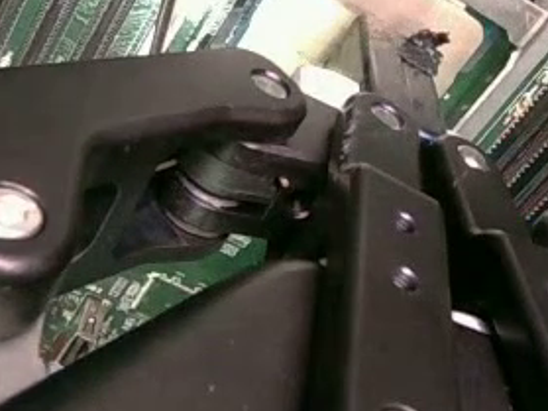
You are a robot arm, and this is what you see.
Who is nearer to the camera, the spot at pixel <442, 95> or the spot at pixel <211, 240>?
That's the spot at pixel <211, 240>.
Give me the range from the camera to the spot at pixel <486, 97>. (in inches) Roughly is fine.
It's about 7 inches away.
Depth estimate for the spot at pixel <197, 250>, please. (in inches) Roughly is fine.
Looks like 4 inches.
